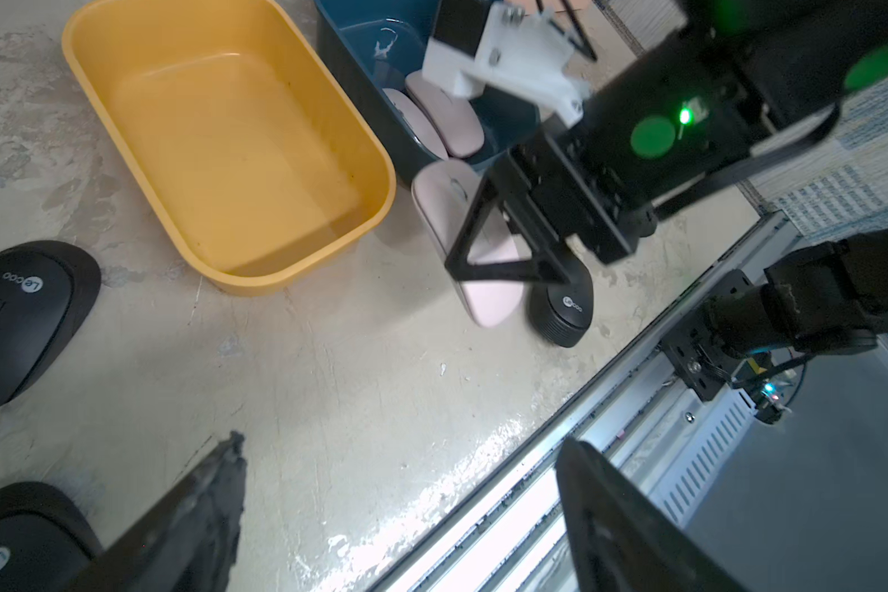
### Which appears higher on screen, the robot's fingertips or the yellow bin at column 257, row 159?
The yellow bin at column 257, row 159.

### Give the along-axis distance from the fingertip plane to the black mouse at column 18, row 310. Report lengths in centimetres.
11.6cm.

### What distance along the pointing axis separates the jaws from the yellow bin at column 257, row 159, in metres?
0.264m.

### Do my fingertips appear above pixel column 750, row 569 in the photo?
Yes.

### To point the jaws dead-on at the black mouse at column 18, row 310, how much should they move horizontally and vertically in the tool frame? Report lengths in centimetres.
22.8cm left, 4.2cm down.

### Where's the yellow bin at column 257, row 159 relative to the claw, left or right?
Left.

